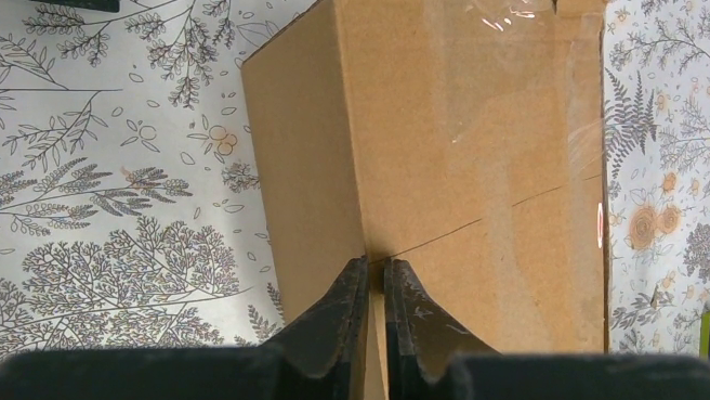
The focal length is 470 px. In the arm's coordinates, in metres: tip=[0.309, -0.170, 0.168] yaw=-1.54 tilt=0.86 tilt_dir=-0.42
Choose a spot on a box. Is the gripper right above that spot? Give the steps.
Box: pixel (425, 105)
Spot straight below the gripper: (317, 236)
Offset right in the image ≈ 0.014 m
Offset up in the image ≈ 0.052 m
Image right, in the arm's axes = (cos(yaw), sin(yaw)) = (cos(-1.54), sin(-1.54)) = (0.031, -1.000)
Image up, in the arm's axes = (-sin(yaw), cos(yaw)) = (1.000, 0.031)
Move = offset right × image right + offset up × image up = 0.014 × (0.031, -1.000) + 0.052 × (1.000, 0.031) = (0.052, -0.012) m
New position = tip + move = (0.309, -0.170) + (0.052, -0.012) = (0.361, -0.182) m
Length of the move = √(0.052² + (-0.012)²) = 0.053 m
Lined up (within 0.02 m)? 0.053 ≥ 0.02, so no
